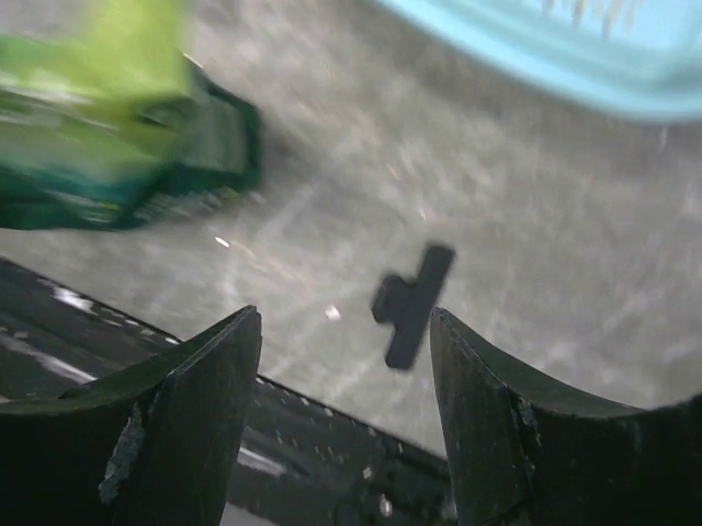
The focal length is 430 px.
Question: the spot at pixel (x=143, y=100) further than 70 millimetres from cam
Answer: Yes

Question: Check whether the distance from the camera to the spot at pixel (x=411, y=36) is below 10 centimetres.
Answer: No

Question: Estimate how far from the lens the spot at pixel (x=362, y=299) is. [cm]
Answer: 33.2 centimetres

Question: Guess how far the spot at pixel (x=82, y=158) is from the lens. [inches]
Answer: 7.6 inches

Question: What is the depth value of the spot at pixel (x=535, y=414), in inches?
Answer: 2.4 inches

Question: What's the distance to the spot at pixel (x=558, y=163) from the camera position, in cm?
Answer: 30.2 centimetres

